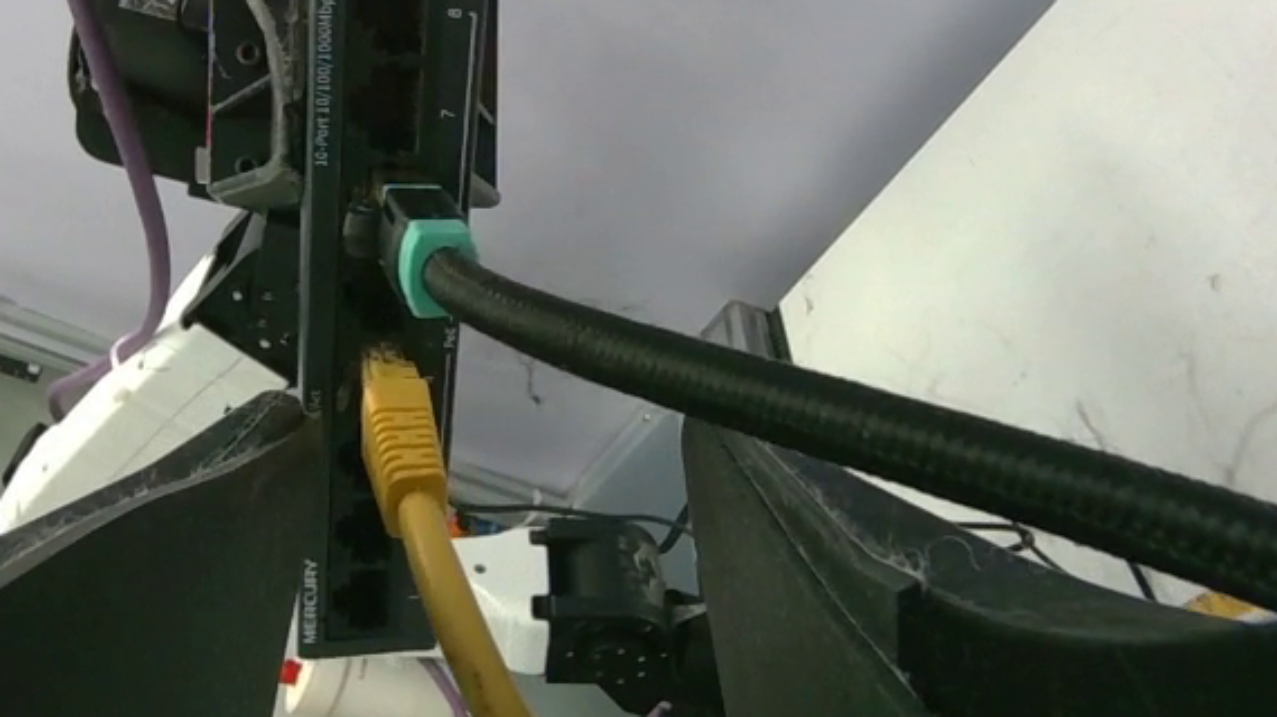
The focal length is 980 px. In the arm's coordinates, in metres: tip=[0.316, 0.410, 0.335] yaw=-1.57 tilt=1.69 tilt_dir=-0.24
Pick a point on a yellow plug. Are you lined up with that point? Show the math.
Yellow plug: at (395, 406)
Going straight down, the gripper lands at: (497, 406)
Error right in the image ≈ -0.004 m
Error up in the image ≈ -0.004 m
Image right, in the arm's axes = (cos(yaw), sin(yaw)) = (cos(-1.57), sin(-1.57)) = (0.001, -1.000)
Image up, in the arm's axes = (-sin(yaw), cos(yaw)) = (1.000, 0.001)
Move = error right × image right + error up × image up = -0.004 × (0.001, -1.000) + (-0.004) × (1.000, 0.001) = (-0.004, 0.004) m
Target = tip + move = (0.316, 0.410) + (-0.004, 0.004) = (0.312, 0.414) m
Length of the move = √((-0.004)² + 0.004²) = 0.006 m
Lined up (within 0.02 m)? 0.006 < 0.02, so yes
